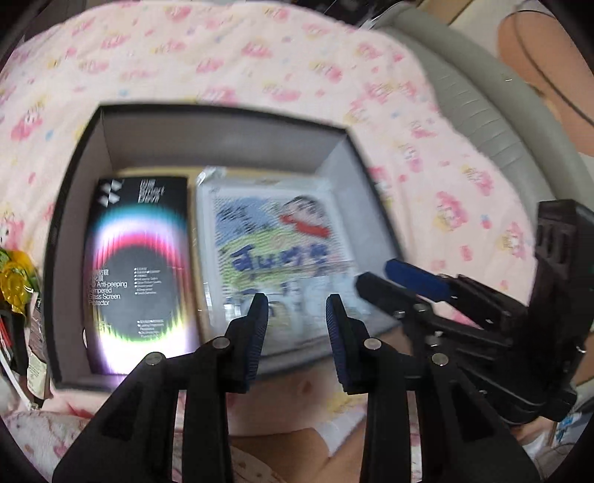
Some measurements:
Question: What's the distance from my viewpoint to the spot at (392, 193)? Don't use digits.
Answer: Forty centimetres

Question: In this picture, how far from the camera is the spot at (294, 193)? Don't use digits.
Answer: Twenty-nine centimetres

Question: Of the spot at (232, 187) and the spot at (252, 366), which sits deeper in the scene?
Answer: The spot at (232, 187)

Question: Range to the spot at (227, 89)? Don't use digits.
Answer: Thirty-eight centimetres

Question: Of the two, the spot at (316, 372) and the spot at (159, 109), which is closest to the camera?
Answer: The spot at (159, 109)

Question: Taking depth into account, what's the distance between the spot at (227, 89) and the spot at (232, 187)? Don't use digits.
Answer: Twenty-nine centimetres

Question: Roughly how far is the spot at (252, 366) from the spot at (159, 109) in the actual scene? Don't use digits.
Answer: Twenty-four centimetres

